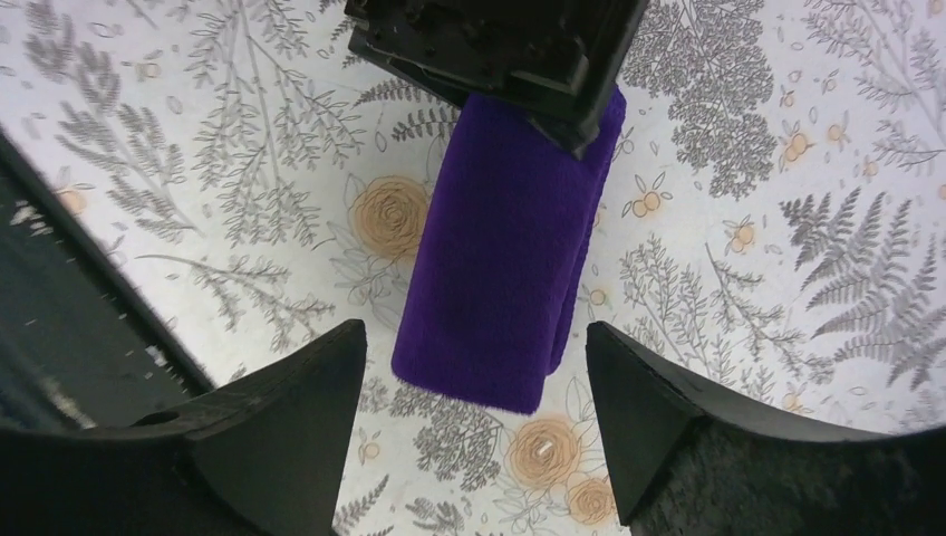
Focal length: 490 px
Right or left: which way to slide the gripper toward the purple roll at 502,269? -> Easy: right.
